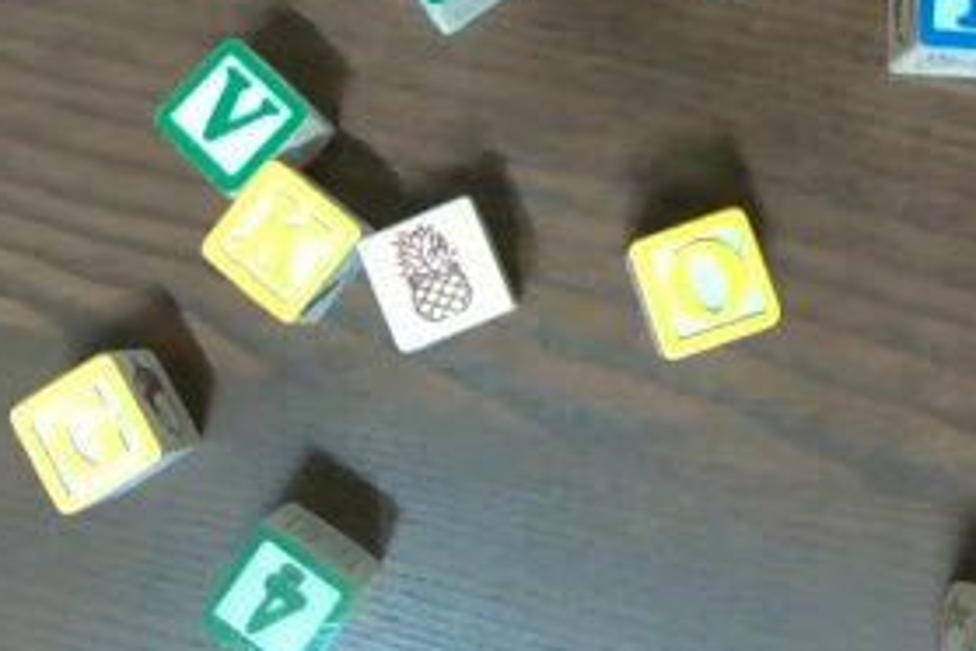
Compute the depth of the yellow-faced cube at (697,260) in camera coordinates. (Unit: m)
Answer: Approx. 0.27 m.
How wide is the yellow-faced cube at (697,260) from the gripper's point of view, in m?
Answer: Approx. 0.03 m.
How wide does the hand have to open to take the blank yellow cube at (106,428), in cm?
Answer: Approx. 4 cm.
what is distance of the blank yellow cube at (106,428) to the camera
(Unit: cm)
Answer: Approx. 28 cm.
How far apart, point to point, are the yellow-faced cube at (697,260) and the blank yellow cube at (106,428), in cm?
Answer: Approx. 15 cm.
